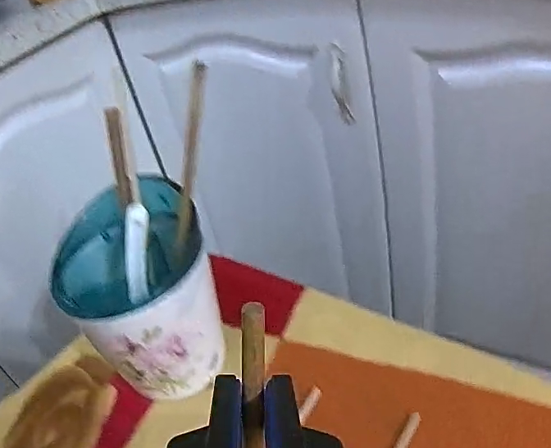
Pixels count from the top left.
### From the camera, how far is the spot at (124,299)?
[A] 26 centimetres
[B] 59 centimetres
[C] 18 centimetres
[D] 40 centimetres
D

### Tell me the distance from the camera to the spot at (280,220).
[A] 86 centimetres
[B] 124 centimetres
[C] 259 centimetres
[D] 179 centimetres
A

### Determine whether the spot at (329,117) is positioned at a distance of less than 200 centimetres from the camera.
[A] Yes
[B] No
A

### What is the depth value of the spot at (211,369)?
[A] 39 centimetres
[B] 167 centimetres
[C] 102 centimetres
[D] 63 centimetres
A

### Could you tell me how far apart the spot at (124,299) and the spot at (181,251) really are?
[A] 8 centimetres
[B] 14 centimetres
A

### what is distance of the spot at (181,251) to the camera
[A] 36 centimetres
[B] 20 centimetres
A

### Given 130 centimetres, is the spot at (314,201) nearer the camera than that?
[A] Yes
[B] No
A

